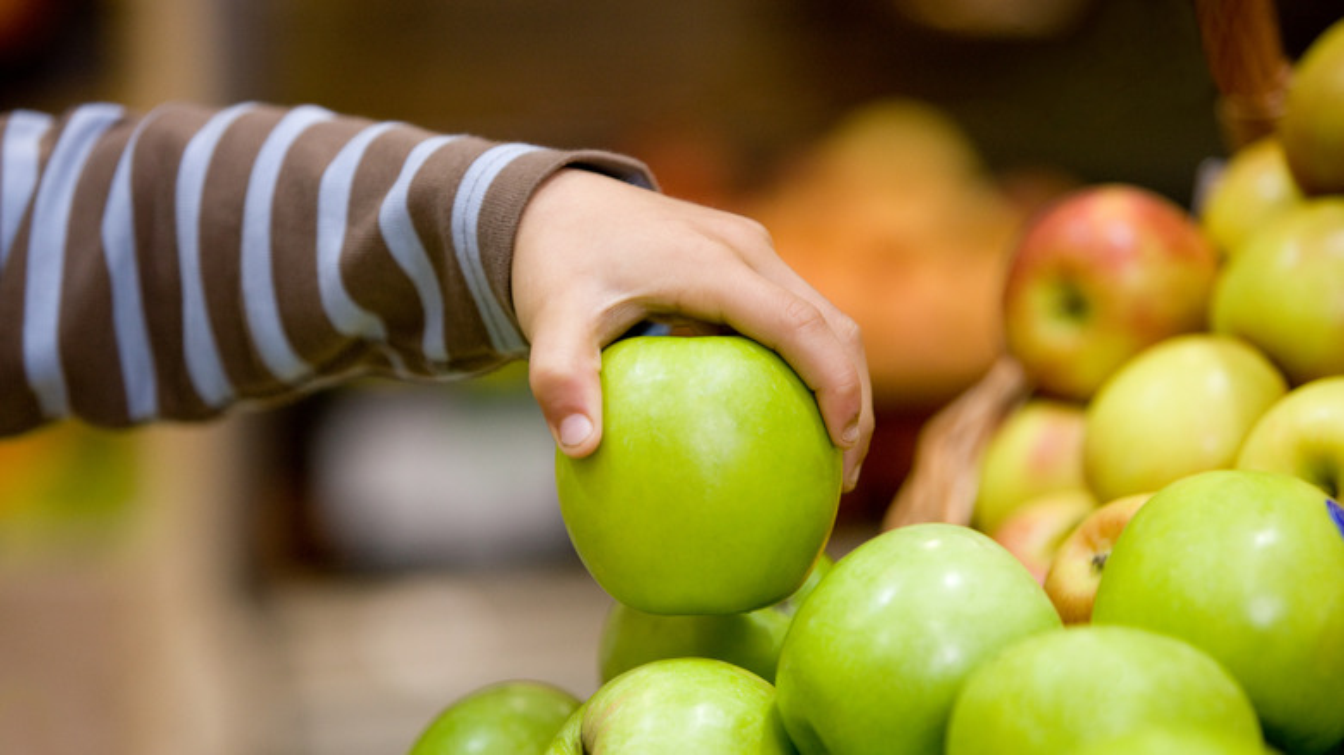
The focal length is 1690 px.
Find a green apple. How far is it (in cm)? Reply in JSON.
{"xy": [700, 478], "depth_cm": 37.9}
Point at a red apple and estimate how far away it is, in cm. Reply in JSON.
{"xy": [1103, 285], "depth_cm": 63.0}
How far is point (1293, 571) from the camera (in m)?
0.349
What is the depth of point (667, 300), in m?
0.402
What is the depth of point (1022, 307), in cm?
66.4
